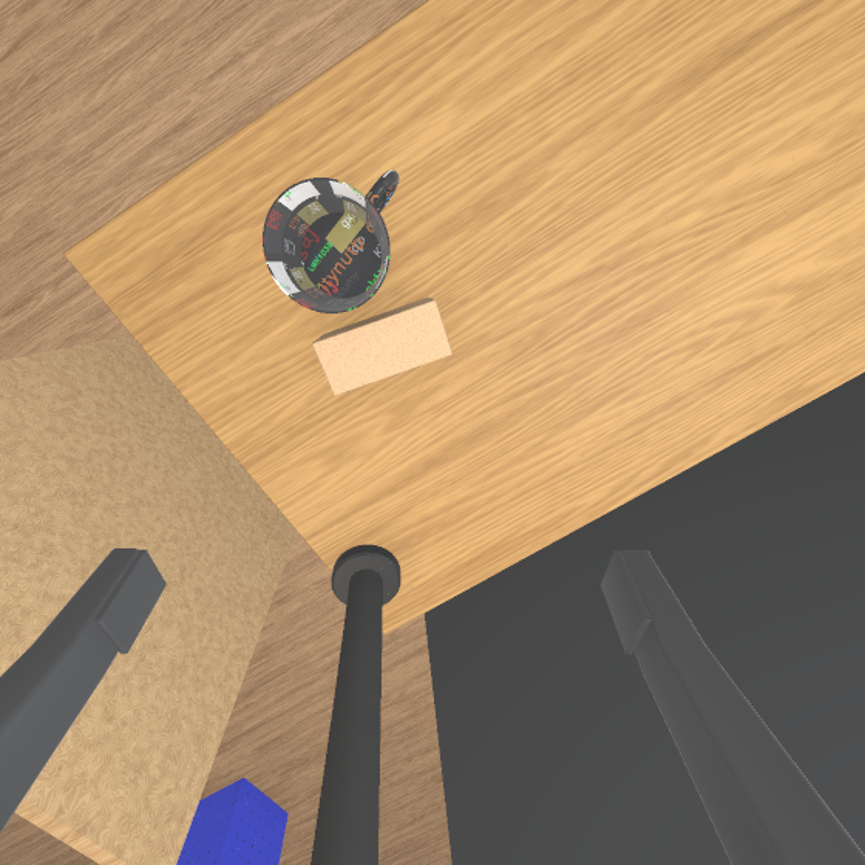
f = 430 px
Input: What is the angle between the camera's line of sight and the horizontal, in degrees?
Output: 70°
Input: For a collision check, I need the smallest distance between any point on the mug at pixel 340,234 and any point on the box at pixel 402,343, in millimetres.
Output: 18 millimeters
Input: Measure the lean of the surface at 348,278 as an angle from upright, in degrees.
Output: 90°
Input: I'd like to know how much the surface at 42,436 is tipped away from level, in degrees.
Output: 90°
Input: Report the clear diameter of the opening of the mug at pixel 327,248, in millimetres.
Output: 95 millimeters
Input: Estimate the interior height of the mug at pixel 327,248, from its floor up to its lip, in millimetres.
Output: 111 millimeters
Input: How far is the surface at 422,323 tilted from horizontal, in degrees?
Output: 0°
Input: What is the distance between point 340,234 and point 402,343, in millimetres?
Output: 137 millimeters
